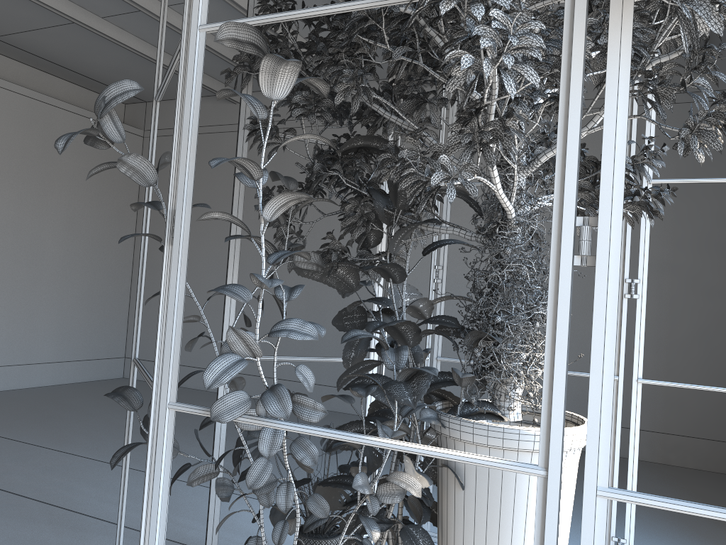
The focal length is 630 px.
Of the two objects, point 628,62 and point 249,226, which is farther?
point 249,226

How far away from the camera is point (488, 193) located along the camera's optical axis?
312 cm

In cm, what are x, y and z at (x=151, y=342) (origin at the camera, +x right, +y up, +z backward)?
(-321, -106, -954)

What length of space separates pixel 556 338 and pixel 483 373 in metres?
1.04

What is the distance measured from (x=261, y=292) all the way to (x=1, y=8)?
700cm

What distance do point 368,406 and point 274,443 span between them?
5.17 feet

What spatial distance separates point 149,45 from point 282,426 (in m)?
7.00

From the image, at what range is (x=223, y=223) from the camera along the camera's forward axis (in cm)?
910

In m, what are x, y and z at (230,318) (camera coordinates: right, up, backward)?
(-0.63, -0.22, -2.99)

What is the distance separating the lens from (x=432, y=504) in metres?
2.32

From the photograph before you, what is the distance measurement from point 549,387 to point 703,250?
19.5 ft

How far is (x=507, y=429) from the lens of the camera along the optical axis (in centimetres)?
208

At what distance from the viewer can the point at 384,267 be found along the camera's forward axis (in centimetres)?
249

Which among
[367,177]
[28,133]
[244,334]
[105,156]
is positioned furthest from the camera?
[105,156]

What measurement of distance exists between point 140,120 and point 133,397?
8604mm

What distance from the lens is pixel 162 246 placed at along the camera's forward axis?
2.19m

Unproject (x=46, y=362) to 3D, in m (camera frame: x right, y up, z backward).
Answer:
(-4.28, -1.22, -8.51)

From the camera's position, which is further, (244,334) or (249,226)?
(249,226)

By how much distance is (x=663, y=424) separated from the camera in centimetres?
649

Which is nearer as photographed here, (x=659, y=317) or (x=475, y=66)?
(x=475, y=66)

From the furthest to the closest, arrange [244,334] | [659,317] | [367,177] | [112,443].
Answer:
[659,317] > [112,443] > [367,177] > [244,334]

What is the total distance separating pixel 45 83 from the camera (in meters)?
8.80

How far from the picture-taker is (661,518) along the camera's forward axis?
4701 millimetres
